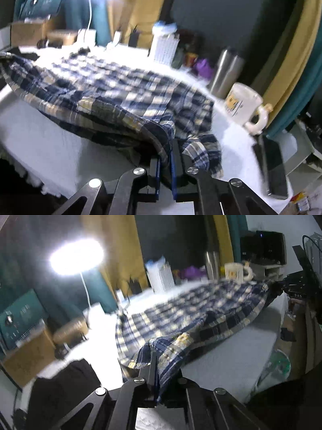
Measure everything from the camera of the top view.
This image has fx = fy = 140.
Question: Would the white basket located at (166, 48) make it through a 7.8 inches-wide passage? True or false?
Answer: true

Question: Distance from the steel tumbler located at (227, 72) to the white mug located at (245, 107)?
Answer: about 5.1 inches

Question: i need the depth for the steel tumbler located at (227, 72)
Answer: about 15.2 inches

